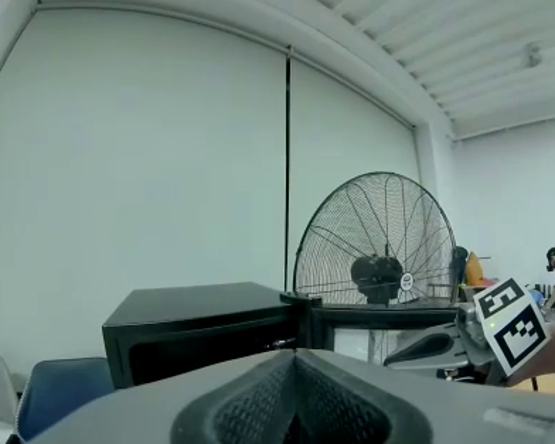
> Quick check: how far is the spot at pixel <469, 176> from the spot at pixel <273, 280>? [metres]
3.335 m.
> Looking at this photo, what's the depth of the spot at pixel <221, 260>? [metres]
1.061 m.
> Depth of the spot at pixel <456, 228> from the viewer? [metres]
2.347 m.
